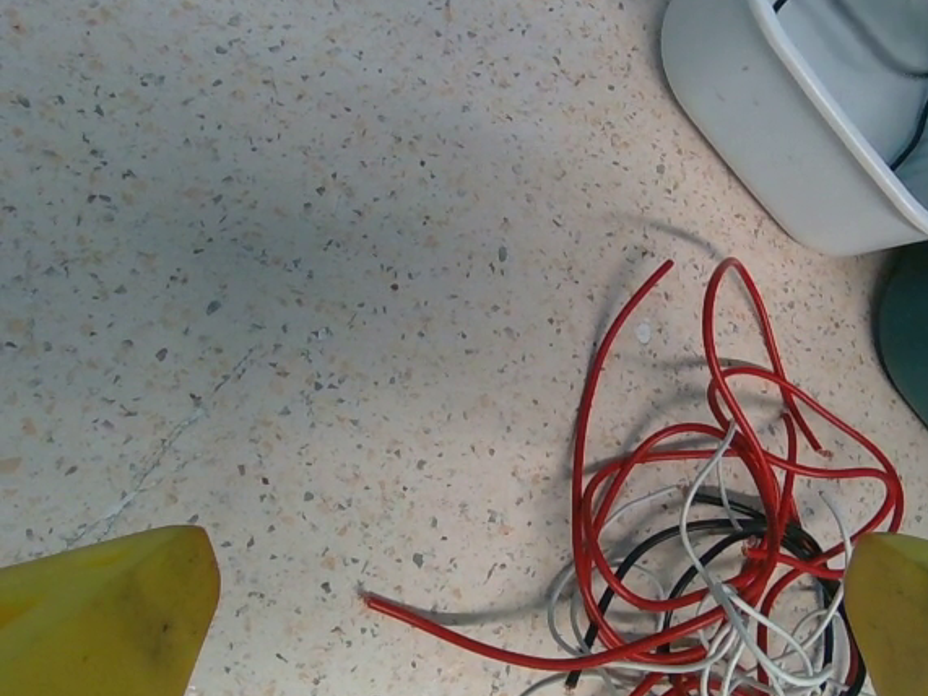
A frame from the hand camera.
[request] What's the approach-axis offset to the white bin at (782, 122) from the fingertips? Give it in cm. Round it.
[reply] Roughly 18 centimeters.
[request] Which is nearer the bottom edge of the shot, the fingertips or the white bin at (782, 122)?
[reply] The fingertips.
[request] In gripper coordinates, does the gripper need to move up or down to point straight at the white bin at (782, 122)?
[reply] Up.
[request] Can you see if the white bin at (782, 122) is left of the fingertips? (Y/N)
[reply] N
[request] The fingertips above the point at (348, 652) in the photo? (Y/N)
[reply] Y.
